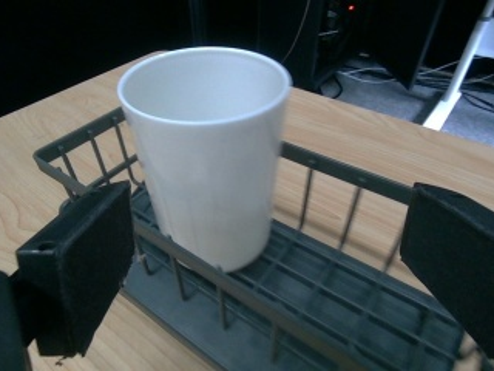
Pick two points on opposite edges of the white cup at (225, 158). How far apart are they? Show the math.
True size ~ 6.3 cm
Edges: (136, 145), (276, 166)
Size in the image = sqrt((276 - 136)**2 + (166 - 145)**2) = 142 px
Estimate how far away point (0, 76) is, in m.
0.838
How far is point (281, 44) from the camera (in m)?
1.558
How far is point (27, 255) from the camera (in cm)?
6.1
